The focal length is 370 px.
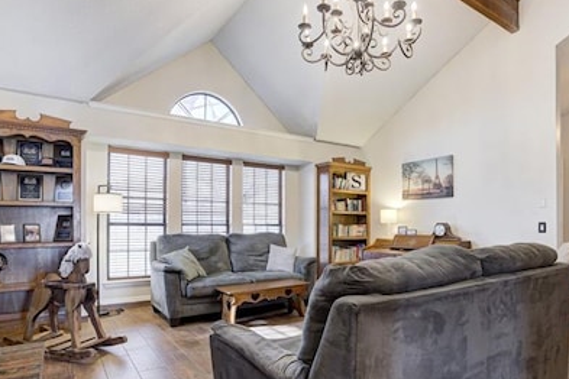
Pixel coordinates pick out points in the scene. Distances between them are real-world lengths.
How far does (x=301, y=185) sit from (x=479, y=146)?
2.82 metres

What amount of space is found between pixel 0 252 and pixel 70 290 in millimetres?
1287

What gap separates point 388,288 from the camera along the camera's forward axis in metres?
1.08

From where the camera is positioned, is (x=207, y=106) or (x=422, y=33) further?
(x=207, y=106)

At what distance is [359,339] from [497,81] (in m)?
4.71

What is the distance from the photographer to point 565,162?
5.42 m

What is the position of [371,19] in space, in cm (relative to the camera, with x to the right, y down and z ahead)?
(70, -131, 304)

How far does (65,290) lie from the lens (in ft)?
9.85

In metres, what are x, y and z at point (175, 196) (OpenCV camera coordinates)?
(-1.52, 0.13, 5.33)

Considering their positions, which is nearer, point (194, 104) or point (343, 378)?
point (343, 378)

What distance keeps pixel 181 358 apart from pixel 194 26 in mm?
3551

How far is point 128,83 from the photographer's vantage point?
16.1 ft

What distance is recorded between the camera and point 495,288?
1323 mm

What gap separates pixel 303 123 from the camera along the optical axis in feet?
19.1

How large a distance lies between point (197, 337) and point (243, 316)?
0.82 metres

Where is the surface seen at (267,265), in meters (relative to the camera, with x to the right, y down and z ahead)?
(-0.22, 1.05, 4.89)

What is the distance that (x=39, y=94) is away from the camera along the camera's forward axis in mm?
4218

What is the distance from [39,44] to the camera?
11.7 ft

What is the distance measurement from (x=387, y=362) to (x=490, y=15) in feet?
14.5

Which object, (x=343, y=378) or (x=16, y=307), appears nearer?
(x=343, y=378)

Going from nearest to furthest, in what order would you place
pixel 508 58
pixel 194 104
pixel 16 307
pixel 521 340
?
pixel 521 340 < pixel 16 307 < pixel 508 58 < pixel 194 104

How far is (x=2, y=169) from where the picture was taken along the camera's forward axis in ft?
12.3

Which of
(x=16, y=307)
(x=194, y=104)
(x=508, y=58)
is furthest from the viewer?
(x=194, y=104)
